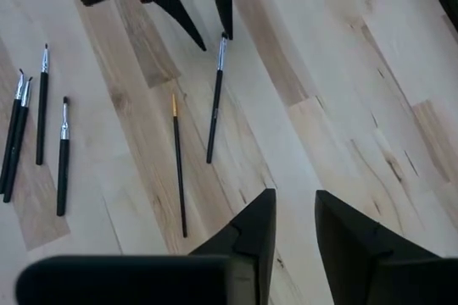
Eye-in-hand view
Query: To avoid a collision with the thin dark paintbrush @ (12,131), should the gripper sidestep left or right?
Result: right
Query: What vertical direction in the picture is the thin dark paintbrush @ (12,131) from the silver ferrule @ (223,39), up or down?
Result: down
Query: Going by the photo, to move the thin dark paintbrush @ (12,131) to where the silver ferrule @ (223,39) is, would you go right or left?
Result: right
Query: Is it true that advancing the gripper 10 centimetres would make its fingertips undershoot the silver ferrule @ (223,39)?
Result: Yes.
